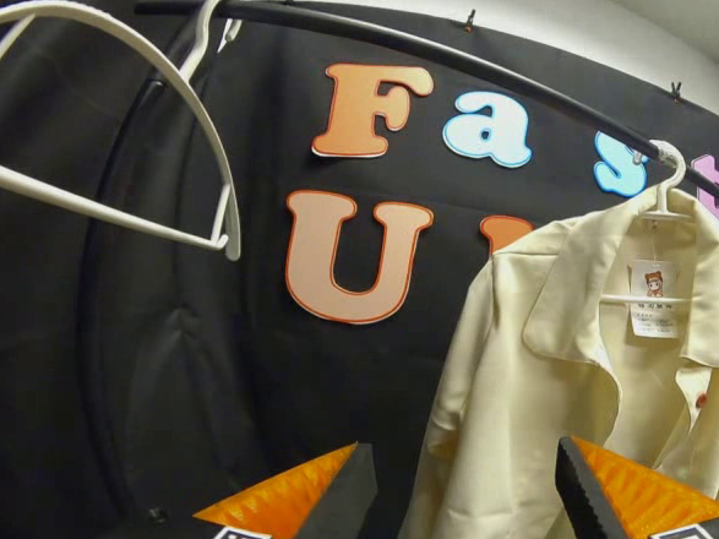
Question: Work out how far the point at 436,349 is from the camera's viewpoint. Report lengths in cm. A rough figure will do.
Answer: 87 cm

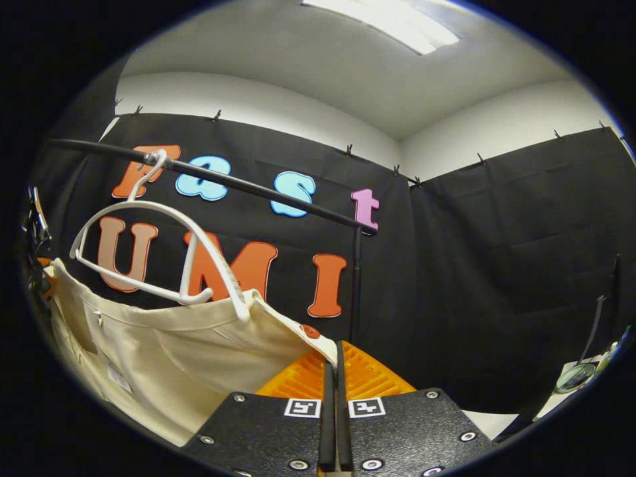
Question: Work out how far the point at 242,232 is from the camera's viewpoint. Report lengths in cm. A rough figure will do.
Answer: 88 cm

